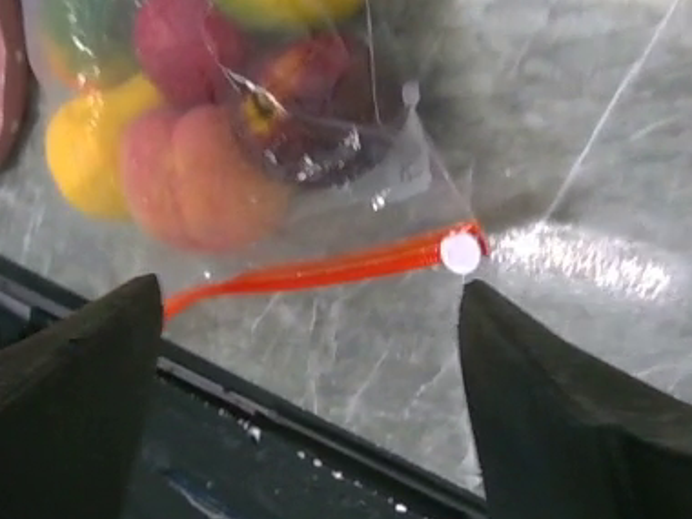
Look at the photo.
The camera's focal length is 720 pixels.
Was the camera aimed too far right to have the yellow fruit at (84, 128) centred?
yes

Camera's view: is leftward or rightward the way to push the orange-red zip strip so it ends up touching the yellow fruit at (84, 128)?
leftward

